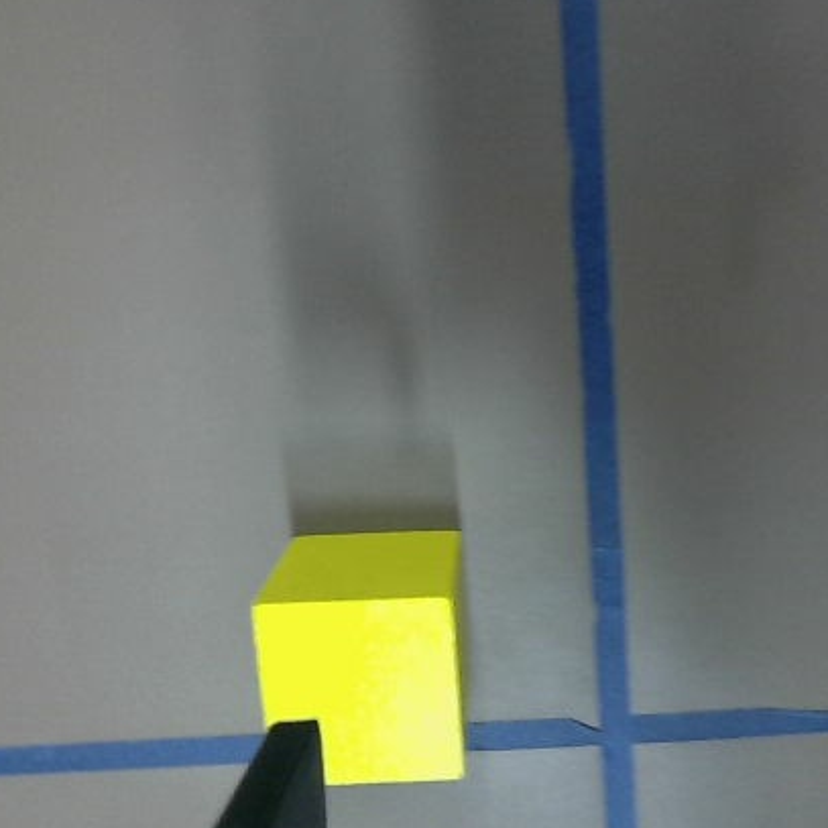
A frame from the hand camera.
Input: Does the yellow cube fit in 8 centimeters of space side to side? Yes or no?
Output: Yes
